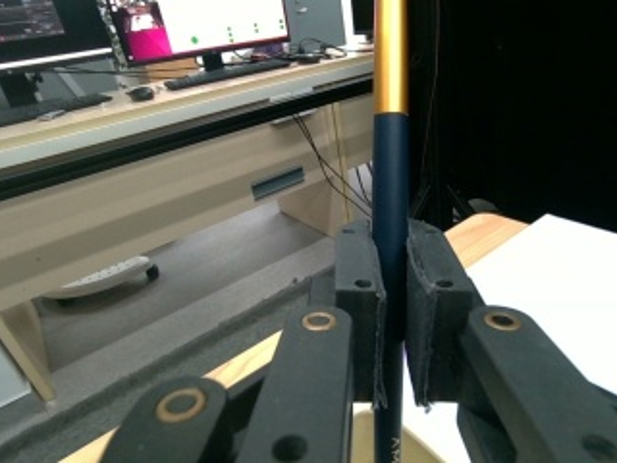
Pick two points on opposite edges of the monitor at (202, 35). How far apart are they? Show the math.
True size ≈ 60.9 cm
Opposite edges: (112, 35), (288, 35)
Size in pixels = 288 - 112 = 176 px
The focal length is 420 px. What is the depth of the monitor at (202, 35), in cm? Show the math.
Distance = focal length × true size / size in pixels = 420 × 60.9 / 176 = 145.3 cm
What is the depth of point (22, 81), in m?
1.33
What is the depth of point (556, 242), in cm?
49.9
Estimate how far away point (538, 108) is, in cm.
122.7
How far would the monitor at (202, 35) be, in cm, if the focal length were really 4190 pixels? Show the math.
Distance = focal length × true size / size in pixels = 4190 × 60.9 / 176 = 1449.8 cm
